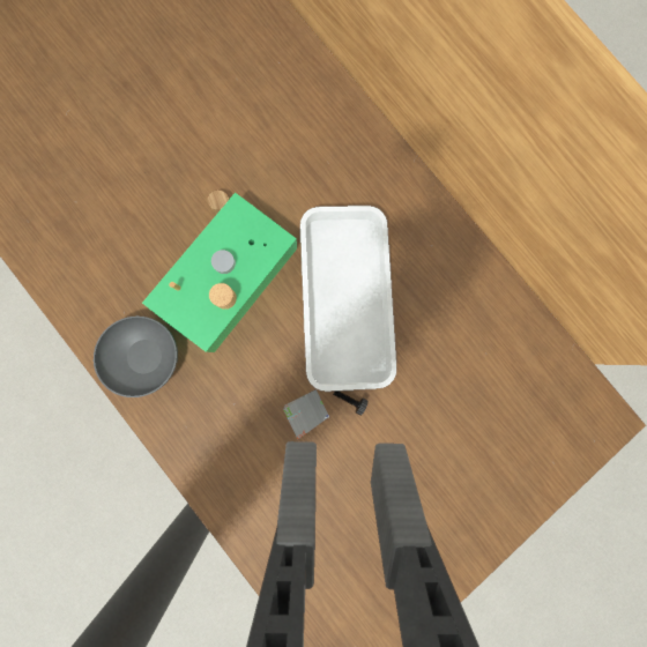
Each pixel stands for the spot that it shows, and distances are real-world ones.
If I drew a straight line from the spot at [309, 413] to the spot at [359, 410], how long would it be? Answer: 7 cm
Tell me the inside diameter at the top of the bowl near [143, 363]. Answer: 11 cm
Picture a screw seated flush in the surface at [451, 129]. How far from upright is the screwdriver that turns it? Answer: 90 deg
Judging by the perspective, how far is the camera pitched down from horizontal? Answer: 83 deg
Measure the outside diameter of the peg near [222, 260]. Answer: 3 cm
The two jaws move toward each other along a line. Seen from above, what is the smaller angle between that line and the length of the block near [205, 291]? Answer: 54 deg
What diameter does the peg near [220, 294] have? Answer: 3 cm
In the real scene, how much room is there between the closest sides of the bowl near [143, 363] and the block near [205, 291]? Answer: 1 cm
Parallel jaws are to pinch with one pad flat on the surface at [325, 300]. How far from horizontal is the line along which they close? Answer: 90 deg
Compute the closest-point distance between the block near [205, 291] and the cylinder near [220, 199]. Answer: 1 cm
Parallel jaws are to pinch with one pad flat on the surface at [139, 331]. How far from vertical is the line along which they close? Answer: 28 deg
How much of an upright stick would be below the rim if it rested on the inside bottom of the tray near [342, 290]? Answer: 3 cm
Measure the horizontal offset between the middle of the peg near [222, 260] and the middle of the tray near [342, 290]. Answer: 17 cm
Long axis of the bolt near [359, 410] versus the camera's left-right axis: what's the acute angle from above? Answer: 28 deg
